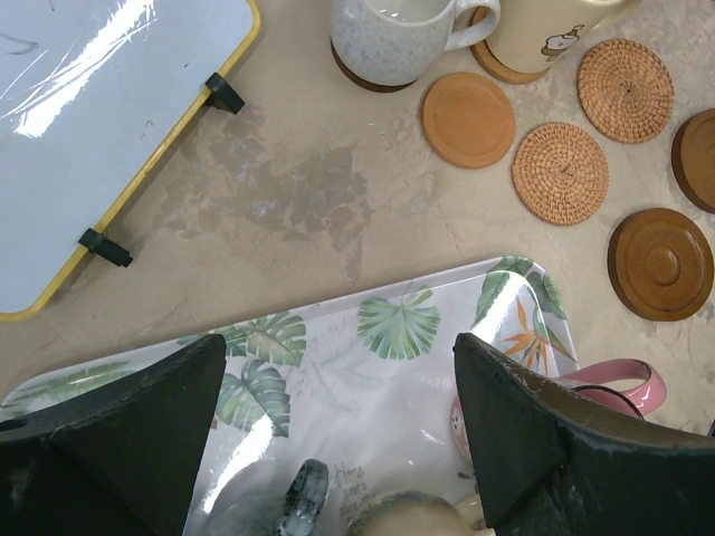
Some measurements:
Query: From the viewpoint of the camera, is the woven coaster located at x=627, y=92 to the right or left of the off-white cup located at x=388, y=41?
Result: Right.
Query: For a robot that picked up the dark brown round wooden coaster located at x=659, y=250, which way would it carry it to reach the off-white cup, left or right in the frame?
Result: Left.
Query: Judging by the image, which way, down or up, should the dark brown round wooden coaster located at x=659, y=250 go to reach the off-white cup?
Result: Up.
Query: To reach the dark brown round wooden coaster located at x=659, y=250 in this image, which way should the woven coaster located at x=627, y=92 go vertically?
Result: Down.
